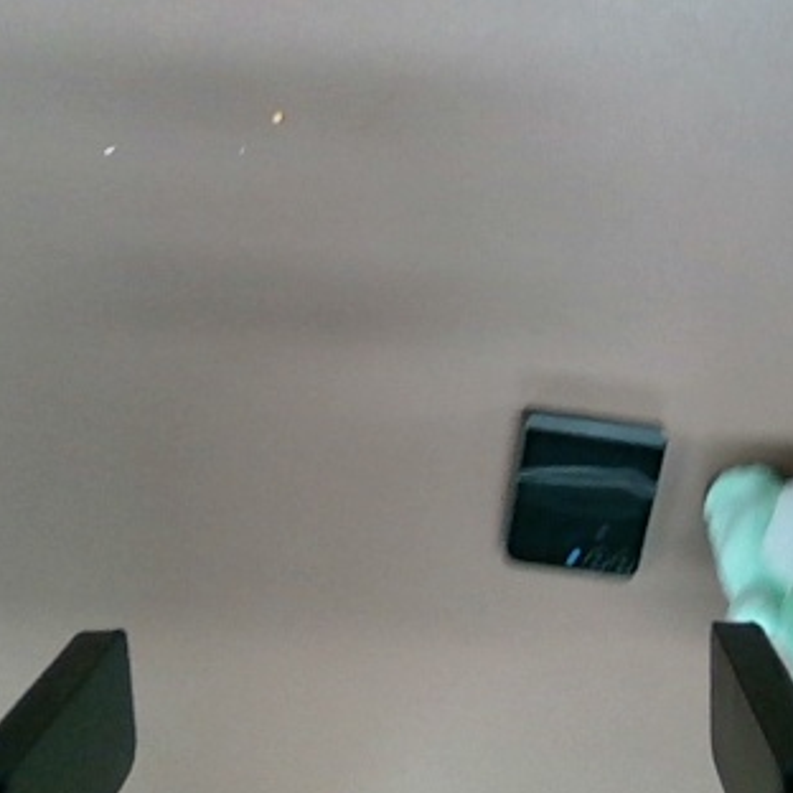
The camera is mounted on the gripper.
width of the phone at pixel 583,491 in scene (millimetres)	72
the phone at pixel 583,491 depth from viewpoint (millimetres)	495
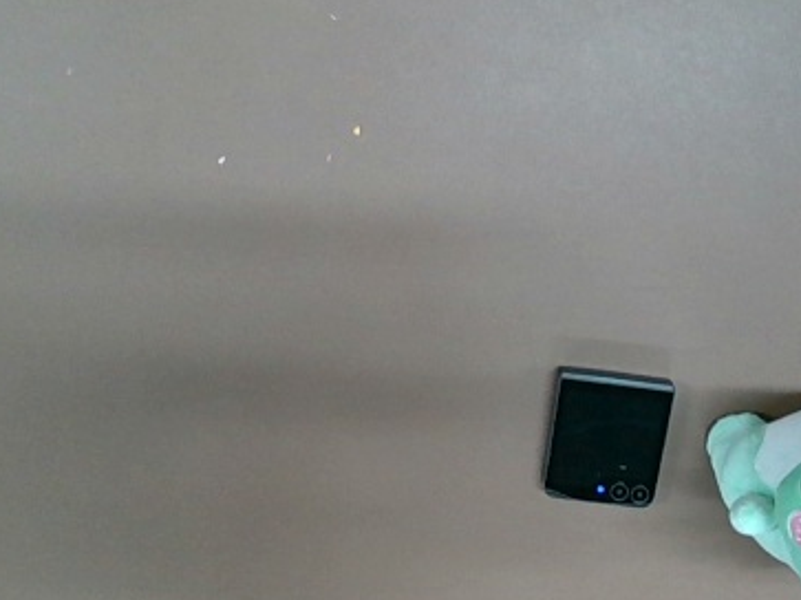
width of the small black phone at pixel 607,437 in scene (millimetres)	73
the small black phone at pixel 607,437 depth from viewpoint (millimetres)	529
